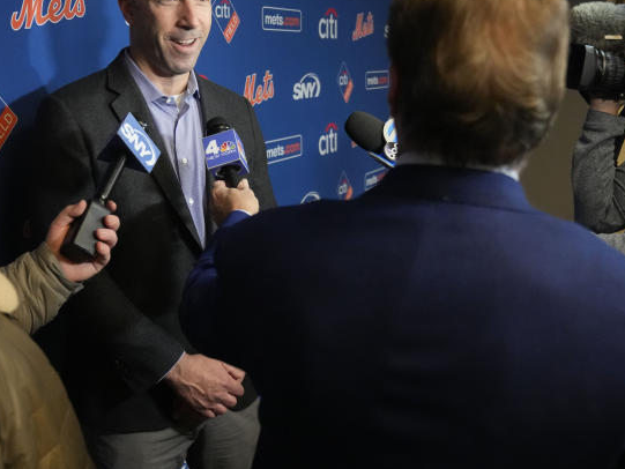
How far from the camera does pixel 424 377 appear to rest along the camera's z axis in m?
0.69

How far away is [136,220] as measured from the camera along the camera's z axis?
5.06ft

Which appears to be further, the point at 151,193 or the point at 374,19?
the point at 374,19

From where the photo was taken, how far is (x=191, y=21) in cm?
158

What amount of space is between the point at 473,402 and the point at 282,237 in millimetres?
252

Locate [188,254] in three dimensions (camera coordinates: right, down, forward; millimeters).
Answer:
(-265, 44, 1619)

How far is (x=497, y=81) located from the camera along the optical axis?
0.69m

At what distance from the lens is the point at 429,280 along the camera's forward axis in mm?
697

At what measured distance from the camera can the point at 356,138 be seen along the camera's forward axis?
151cm

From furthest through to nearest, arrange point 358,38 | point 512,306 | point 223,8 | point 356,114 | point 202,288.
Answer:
point 358,38 > point 223,8 > point 356,114 > point 202,288 > point 512,306

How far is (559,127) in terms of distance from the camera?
520 cm

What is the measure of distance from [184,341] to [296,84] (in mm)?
1371

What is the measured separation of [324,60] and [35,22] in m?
1.56

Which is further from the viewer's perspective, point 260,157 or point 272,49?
point 272,49

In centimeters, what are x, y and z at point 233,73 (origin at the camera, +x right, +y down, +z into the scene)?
(-24, -49, 234)

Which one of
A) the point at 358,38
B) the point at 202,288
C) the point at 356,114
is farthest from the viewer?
the point at 358,38

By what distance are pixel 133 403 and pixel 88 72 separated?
30.4 inches

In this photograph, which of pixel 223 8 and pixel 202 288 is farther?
pixel 223 8

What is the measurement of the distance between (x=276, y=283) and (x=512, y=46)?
12.4 inches

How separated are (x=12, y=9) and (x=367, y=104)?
2179 mm

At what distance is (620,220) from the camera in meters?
1.87

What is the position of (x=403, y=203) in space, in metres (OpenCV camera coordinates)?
(0.09, -0.03, 0.75)

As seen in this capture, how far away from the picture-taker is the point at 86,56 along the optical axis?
1.75m
